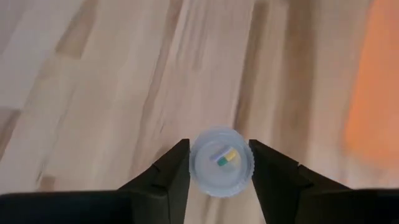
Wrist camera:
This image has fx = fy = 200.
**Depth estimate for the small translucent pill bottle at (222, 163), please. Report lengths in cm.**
9.2

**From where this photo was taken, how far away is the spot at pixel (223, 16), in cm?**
25.6

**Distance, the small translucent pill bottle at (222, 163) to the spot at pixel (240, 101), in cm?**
14.8

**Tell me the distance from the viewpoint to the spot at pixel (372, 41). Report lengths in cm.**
26.4

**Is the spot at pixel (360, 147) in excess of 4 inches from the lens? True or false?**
true

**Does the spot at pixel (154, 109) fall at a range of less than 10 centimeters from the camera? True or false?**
false

